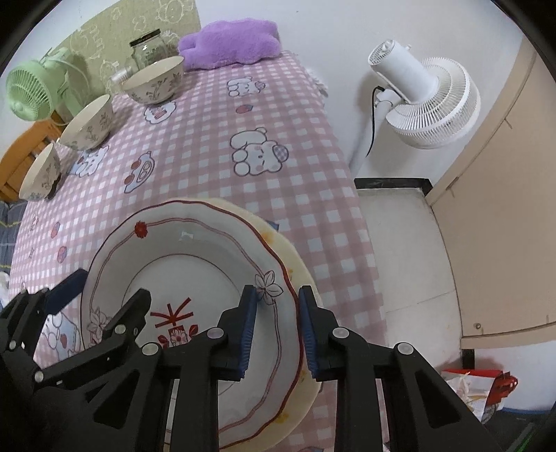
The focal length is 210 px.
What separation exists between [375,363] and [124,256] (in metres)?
0.167

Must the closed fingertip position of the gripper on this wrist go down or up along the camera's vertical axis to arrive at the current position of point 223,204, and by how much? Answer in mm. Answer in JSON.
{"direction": "up", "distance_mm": 57}

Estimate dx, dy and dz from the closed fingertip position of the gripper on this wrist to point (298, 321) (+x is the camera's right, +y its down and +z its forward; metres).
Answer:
(0.010, 0.005, -0.027)

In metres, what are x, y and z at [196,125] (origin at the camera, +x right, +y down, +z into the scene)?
(-0.112, -0.160, 0.258)

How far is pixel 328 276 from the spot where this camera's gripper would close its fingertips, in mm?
62

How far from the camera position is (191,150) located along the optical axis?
0.778 ft

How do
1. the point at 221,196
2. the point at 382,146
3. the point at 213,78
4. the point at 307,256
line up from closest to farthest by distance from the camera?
1. the point at 307,256
2. the point at 221,196
3. the point at 213,78
4. the point at 382,146

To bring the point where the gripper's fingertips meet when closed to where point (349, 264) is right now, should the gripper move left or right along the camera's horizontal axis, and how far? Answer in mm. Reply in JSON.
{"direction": "right", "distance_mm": 62}

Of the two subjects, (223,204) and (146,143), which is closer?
(223,204)

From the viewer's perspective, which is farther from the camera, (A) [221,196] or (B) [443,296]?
(B) [443,296]

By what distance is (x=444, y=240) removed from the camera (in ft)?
2.992

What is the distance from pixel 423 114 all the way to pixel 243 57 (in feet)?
1.312

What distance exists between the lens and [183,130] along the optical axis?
0.838 feet

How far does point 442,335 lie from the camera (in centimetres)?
74.5

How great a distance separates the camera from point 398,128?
0.399m

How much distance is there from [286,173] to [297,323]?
0.519 ft

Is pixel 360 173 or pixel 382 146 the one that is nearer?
pixel 382 146

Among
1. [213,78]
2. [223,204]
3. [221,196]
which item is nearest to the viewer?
[223,204]

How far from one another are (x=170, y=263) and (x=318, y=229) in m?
0.127

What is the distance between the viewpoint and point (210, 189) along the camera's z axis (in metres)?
0.211

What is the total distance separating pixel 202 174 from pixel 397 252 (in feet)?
3.227

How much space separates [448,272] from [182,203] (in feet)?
4.070

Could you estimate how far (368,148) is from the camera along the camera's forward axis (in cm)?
54.5

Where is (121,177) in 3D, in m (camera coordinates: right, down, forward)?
(-0.214, -0.084, 0.231)

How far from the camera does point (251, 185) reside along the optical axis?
0.211m

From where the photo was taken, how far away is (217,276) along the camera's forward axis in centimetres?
13.5

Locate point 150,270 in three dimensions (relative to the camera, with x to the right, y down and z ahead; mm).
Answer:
(-94, 24, 139)
